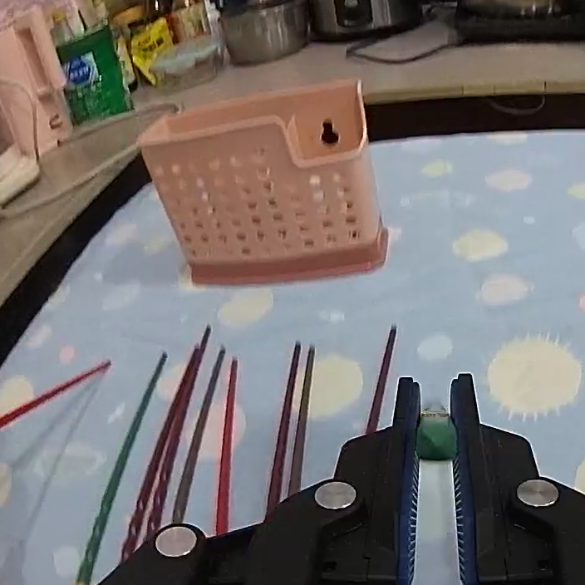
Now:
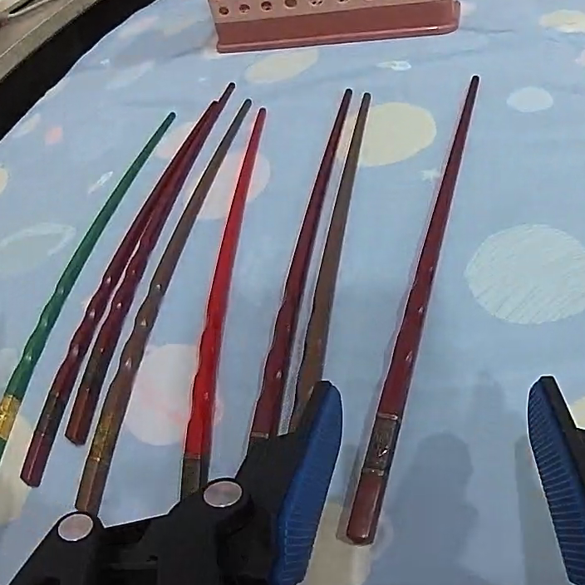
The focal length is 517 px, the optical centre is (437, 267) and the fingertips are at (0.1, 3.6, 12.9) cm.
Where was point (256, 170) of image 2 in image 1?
[235, 419]
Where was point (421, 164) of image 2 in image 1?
[352, 416]
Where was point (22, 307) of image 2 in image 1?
[73, 515]
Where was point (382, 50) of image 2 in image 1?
[323, 295]
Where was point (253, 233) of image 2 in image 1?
[239, 475]
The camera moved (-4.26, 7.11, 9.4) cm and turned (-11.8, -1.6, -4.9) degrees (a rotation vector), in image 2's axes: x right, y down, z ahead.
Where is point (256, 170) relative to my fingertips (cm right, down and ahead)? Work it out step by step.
In image 1: (235, 419)
Lens distortion: too large to triangulate
Depth by eye ~ 24.1 cm
Right of the camera ~ -8.9 cm
Down from the camera ~ -4.8 cm
From the fingertips = (right, down, depth) - fingertips = (-8.9, -4.8, 24.1) - (0.1, 3.6, 12.9) = (-9.0, -8.4, 11.2) cm
Between the fingers? no
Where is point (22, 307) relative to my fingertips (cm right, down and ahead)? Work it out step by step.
In image 1: (73, 515)
Lens distortion: too large to triangulate
Depth by eye ~ 19.7 cm
Right of the camera ~ -20.9 cm
Down from the camera ~ 2.0 cm
From the fingertips = (right, down, depth) - fingertips = (-20.9, 2.0, 19.7) - (0.1, 3.6, 12.9) = (-21.0, -1.6, 6.8) cm
Between the fingers? no
